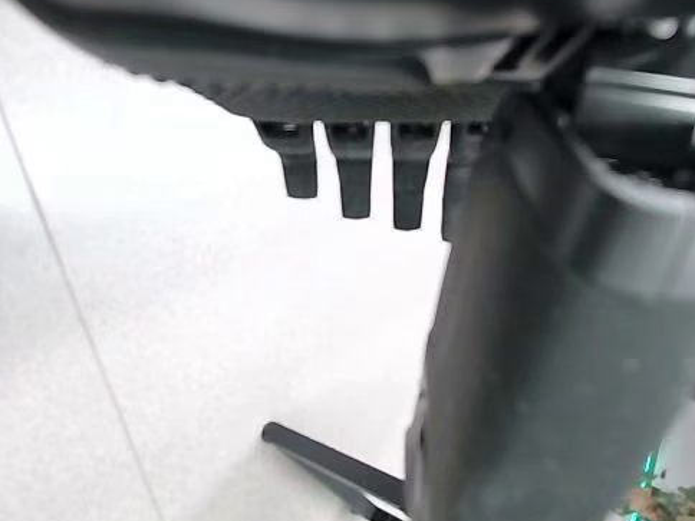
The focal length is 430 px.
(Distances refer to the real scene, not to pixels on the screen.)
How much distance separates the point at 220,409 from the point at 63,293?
0.858ft

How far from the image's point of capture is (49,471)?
1.637 ft

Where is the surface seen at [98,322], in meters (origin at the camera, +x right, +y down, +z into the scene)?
(-0.297, 0.073, 0.540)

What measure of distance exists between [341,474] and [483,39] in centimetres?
60.6

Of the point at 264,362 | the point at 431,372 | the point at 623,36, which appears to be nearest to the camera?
the point at 623,36

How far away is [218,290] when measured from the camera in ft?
2.146

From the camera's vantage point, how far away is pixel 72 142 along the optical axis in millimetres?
524

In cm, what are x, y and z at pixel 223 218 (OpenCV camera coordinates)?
(-18.6, -6.4, 66.1)

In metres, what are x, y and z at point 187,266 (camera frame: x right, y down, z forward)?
(-0.223, 0.007, 0.620)

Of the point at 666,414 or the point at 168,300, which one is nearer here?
the point at 666,414

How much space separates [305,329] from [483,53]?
2.418ft

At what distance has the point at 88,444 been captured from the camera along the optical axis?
1.731 ft

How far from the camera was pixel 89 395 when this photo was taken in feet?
1.740

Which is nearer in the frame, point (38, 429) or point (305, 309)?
point (38, 429)

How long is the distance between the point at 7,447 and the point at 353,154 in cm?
53.7

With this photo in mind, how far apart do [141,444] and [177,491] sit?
89mm

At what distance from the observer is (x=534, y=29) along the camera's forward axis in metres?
0.051

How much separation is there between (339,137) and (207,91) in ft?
0.196

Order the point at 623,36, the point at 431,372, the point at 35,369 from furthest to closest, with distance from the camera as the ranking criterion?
the point at 35,369 > the point at 431,372 > the point at 623,36

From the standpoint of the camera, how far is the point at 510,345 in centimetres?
6.1

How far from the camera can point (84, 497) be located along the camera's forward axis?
52.2cm

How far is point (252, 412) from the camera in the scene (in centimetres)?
68.9

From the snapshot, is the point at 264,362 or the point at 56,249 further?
the point at 264,362
